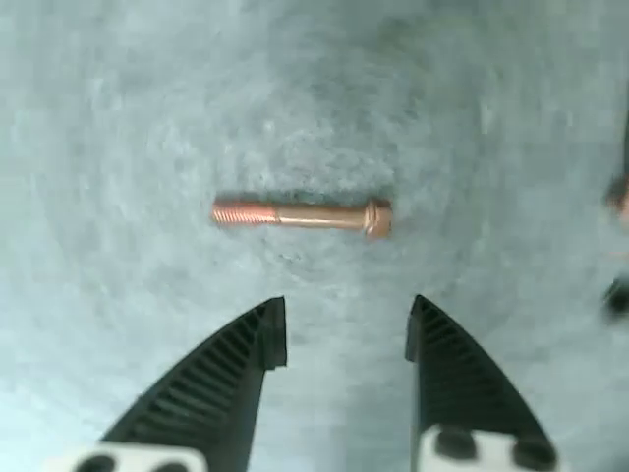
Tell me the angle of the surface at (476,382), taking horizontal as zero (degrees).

84°

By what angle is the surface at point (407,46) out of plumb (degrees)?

90°

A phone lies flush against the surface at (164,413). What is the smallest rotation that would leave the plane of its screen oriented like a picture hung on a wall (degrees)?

5°

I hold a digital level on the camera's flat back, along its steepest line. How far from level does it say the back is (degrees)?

24°

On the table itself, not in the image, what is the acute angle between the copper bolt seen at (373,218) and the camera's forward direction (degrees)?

81°

